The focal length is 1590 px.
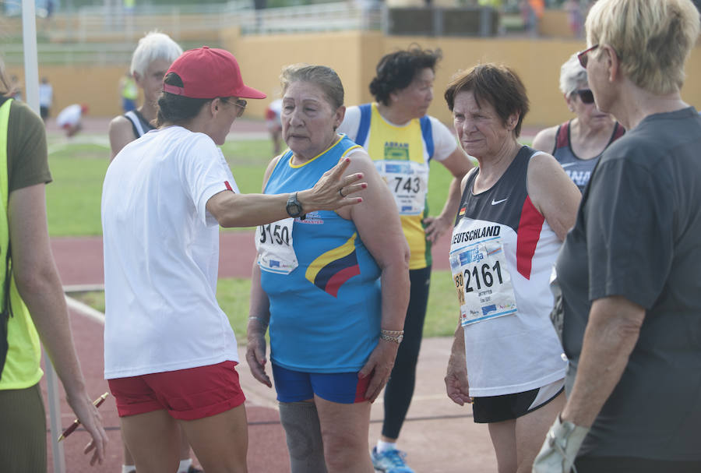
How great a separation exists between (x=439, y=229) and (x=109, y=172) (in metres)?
4.08

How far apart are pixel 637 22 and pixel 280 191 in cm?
295

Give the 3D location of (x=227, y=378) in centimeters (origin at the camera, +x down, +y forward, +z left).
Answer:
(51, 573, 44)

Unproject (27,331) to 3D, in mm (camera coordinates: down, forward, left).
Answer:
(302, 5047, 1025)

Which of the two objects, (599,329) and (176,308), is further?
(176,308)

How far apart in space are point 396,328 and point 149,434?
4.23 feet

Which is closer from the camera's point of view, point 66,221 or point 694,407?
point 694,407

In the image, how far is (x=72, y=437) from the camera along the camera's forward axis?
9883mm

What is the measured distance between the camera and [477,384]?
6.12m

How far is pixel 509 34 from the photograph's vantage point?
7394 centimetres

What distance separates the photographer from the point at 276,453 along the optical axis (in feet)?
30.8

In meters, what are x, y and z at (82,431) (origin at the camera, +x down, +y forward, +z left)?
(1.24, 10.09, 1.70)

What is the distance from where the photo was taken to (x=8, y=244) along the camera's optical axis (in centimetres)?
488

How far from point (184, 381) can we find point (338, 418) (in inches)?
45.7

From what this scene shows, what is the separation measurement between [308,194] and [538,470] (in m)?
1.49

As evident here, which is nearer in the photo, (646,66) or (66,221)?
(646,66)

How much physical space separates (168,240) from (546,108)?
64.7 metres

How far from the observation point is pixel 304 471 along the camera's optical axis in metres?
7.00

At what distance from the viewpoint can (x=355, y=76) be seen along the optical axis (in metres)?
65.6

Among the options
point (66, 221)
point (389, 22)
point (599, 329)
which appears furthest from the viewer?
point (389, 22)

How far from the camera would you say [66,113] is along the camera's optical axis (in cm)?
5366

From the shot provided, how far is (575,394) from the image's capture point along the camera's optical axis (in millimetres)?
4121

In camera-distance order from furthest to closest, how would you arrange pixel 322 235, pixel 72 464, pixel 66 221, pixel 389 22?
pixel 389 22 > pixel 66 221 > pixel 72 464 > pixel 322 235
